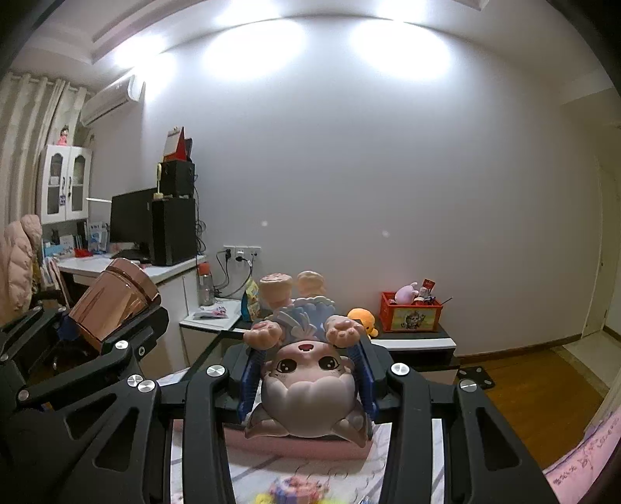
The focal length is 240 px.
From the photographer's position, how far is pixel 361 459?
0.228m

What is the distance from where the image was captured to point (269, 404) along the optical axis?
3.13 inches

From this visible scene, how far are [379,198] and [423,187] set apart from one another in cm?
28.7

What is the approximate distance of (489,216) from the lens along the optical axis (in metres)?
1.198

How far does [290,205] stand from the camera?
1327mm

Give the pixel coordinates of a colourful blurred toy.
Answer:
(294, 491)

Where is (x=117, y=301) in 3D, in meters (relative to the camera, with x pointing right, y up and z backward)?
(-0.104, -0.020, -0.101)

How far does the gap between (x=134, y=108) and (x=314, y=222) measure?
5.997 feet

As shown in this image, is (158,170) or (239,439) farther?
(158,170)

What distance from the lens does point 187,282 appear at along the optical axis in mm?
1228

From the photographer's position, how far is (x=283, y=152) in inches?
49.89

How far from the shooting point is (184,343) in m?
1.166

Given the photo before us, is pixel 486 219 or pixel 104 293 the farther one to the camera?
pixel 486 219

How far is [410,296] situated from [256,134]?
4.187 ft

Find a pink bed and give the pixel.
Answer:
(585, 461)

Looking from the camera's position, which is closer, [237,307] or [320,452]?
[320,452]

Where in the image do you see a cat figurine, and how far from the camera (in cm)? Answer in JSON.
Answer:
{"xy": [308, 387], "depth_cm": 7.9}

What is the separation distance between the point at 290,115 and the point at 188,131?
704 millimetres

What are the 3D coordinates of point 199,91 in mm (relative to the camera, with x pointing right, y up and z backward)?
(-739, 1215, -1220)

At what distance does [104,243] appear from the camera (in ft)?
4.894
